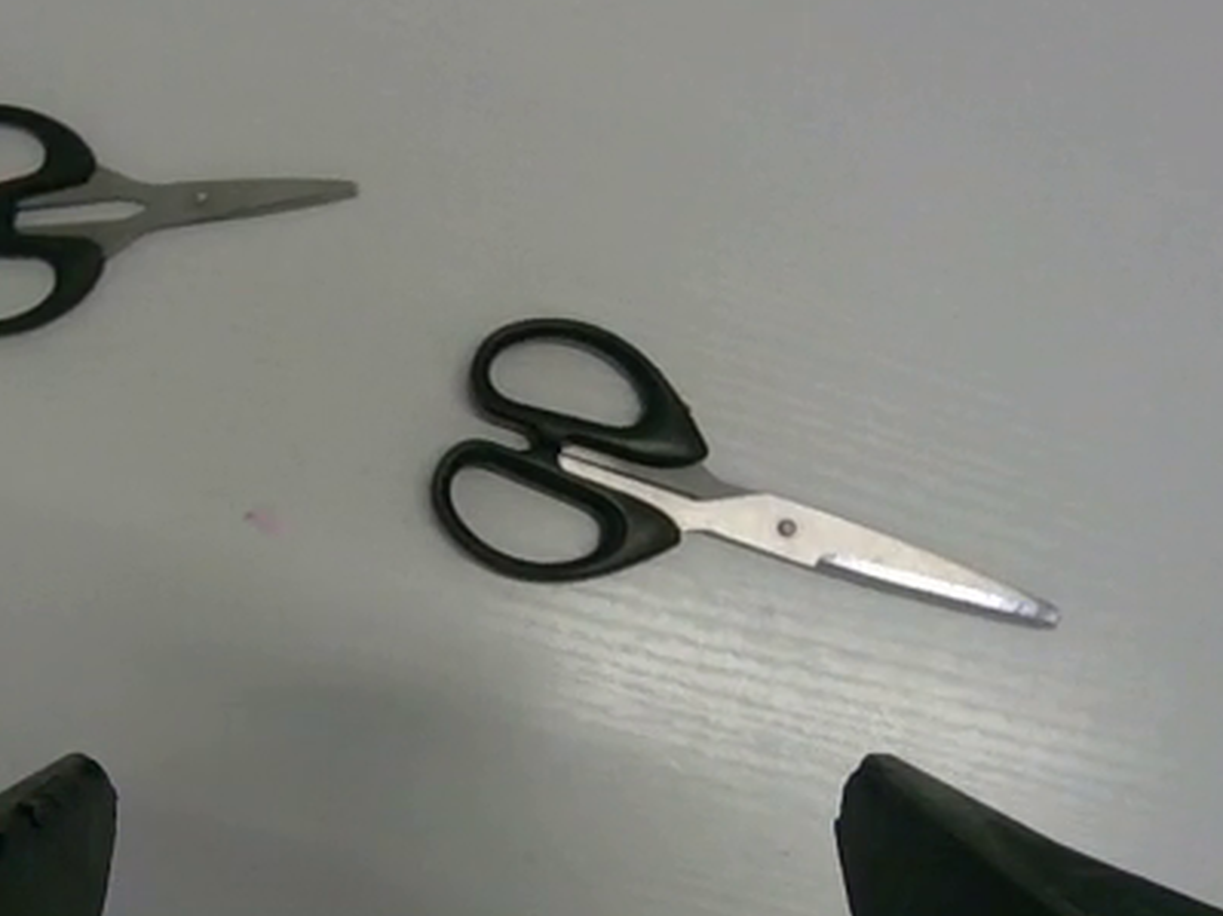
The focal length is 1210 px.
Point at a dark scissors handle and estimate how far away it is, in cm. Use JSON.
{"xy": [663, 436], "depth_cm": 29.4}
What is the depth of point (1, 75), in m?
0.307
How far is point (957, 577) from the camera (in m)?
0.296
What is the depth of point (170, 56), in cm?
30.7
